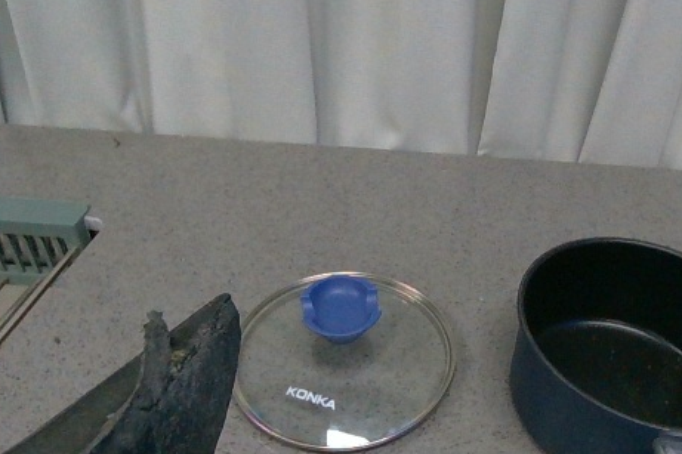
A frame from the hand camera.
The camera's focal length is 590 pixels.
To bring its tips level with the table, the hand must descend 0.27 metres.
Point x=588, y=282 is 0.05 metres above the table.
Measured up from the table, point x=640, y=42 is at 0.16 metres.
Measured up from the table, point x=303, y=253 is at 0.00 metres.
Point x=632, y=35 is 0.17 metres above the table.
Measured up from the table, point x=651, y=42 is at 0.16 metres.
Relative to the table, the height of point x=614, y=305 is 0.03 metres.
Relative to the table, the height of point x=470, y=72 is 0.11 metres.
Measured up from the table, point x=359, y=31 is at 0.14 metres.
